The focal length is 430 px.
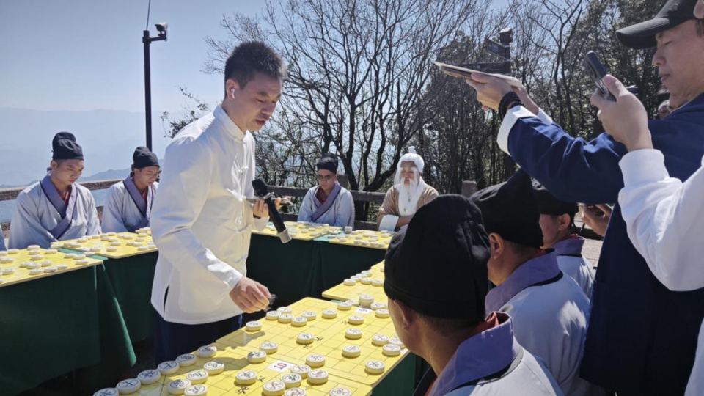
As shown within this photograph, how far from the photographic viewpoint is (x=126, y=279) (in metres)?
3.96

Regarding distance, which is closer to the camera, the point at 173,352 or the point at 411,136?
the point at 173,352

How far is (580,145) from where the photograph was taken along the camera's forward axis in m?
1.23

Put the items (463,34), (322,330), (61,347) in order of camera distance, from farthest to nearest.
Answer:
(463,34) > (61,347) > (322,330)

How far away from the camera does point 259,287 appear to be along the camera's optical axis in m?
1.88

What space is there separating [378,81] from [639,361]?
9.83 meters

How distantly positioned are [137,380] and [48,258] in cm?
281

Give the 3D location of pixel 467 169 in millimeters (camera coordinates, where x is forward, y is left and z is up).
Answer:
(11031, -2953, 741)

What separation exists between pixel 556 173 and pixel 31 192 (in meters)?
5.13

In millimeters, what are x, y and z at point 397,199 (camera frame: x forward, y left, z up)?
(5637, -589, -24)

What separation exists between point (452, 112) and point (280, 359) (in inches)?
382

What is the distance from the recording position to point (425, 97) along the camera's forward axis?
1041 cm

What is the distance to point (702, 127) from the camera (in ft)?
3.75

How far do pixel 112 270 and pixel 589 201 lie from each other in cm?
385

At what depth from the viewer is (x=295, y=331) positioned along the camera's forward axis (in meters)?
1.97

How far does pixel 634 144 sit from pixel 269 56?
5.53 feet

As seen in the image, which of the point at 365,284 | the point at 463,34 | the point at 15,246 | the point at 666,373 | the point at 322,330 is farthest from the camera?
the point at 463,34

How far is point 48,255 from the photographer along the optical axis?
3678 millimetres

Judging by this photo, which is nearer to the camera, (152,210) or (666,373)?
(666,373)

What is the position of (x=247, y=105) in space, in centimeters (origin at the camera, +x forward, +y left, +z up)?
(222, 54, 47)

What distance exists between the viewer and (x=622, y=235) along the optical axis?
1.23 meters

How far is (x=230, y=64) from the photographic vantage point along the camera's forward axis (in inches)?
87.4

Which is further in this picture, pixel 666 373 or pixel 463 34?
pixel 463 34
